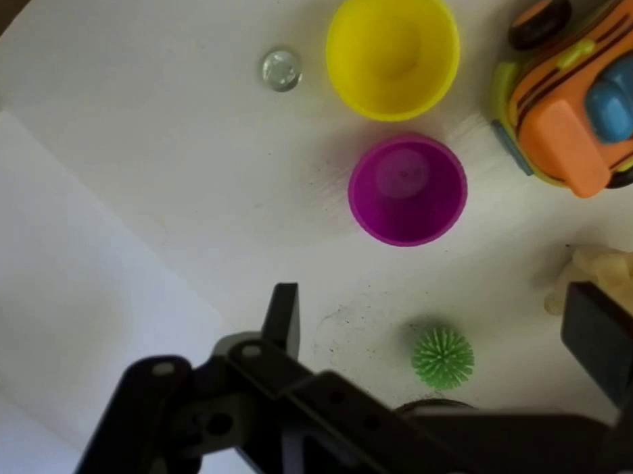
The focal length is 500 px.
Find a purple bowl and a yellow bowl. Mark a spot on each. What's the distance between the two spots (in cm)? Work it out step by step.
Purple bowl: at (408, 191), depth: about 29.1 cm
Yellow bowl: at (393, 53), depth: about 25.3 cm
Difference in the image plane: about 6.8 cm
Depth difference = 29.1 - 25.3 = 3.8 cm
Total distance = sqrt(difference in the image plane^2 + depth difference^2) = sqrt(6.8^2 + 3.8^2) = 7.8 cm
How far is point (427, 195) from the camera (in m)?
0.28
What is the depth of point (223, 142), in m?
0.28
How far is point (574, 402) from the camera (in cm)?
35.0
